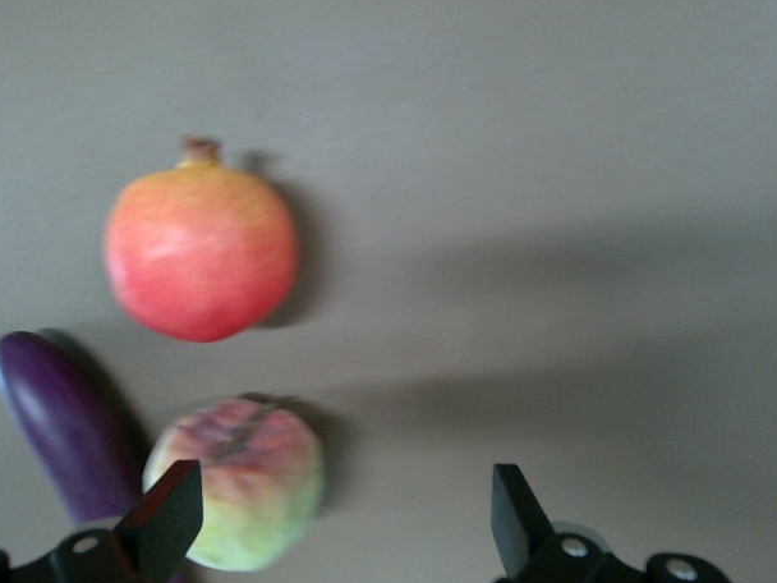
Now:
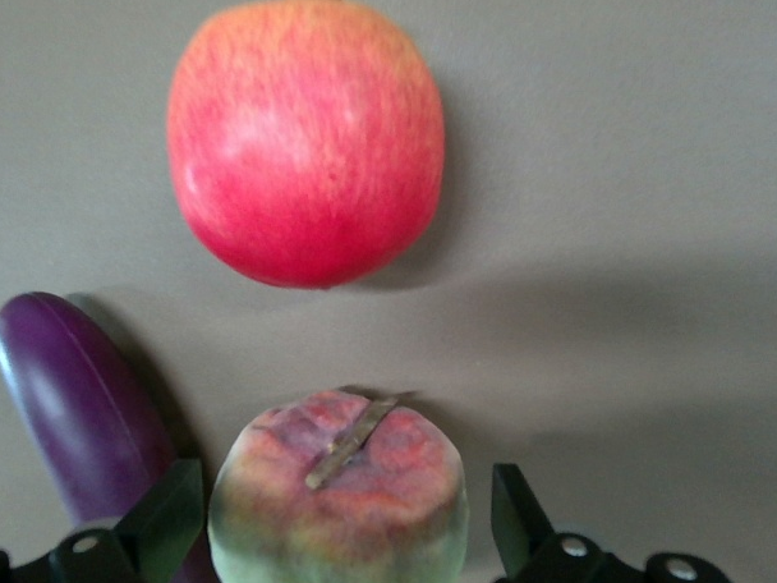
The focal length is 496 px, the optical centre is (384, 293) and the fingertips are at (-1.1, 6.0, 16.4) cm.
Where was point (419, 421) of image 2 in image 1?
[290, 418]
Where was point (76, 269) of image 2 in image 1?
[47, 311]
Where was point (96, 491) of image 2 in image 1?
[72, 471]
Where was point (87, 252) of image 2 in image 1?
[55, 300]
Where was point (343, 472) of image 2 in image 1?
[231, 454]
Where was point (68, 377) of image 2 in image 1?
[47, 394]
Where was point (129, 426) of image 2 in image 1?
[94, 426]
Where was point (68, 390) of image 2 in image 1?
[47, 403]
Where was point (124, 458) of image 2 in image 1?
[91, 447]
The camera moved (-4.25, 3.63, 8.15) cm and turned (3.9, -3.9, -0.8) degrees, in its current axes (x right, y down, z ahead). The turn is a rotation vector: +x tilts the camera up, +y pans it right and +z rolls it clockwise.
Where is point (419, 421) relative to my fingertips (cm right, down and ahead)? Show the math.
In image 1: (290, 418)
Lens distortion: small
With the camera's turn undone = (290, 418) rotated by (-3.9, 3.9, 0.8) degrees = (321, 452)
Disparity in x = 321 − 419 = -98 px
Pixels from centre = 321 − 384 = -63 px
Depth = (focal length × move right − pixels from centre × move ahead) ÷ disparity = (496 × (-4.25) − (-63) × 8.15) ÷ (-98) = (-2108 − (-513.45)) ÷ (-98) = -1594.55 ÷ (-98) = 16.3 cm
Right of the camera = (x − centre x) × depth ÷ focal length = (419 − 384) × 16.3 ÷ 496 = 1.2 cm
Down from the camera = (y − centre y) × depth ÷ focal length = (421 − 293) × 16.3 ÷ 496 = 4.2 cm
Offset = (right, down, depth) − fingertips = (1.2, 4.2, 16.3) − (-1.1, 6.0, 16.4) = (2.3, -1.8, -0.1) cm
If I closed now, would that point be between the fingertips? maybe
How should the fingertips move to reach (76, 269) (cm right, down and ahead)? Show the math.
In image 1: (47, 311)
Lens distortion: small
With the camera's turn undone = (47, 311) rotated by (-3.9, 3.9, 0.8) degrees = (92, 339)
Disparity in y = 339 − 269 = 70 px
Pixels from centre = 339 − 293 = 46 px
Depth = (focal length × move down − pixels from centre × move ahead) ÷ disparity = (496 × 3.63 − 46 × 8.15) ÷ 70 = (1800.48 − 374.9) ÷ 70 = 1425.58 ÷ 70 = 20.4 cm
Right of the camera = (x − centre x) × depth ÷ focal length = (76 − 384) × 20.4 ÷ 496 = -12.7 cm
Down from the camera = (y − centre y) × depth ÷ focal length = (269 − 293) × 20.4 ÷ 496 = -1.0 cm
Offset = (right, down, depth) − fingertips = (-12.7, -1.0, 20.4) − (-1.1, 6.0, 16.4) = (-11.6, -7.0, 4.0) cm
If I closed now, would that point be between the fingertips? no
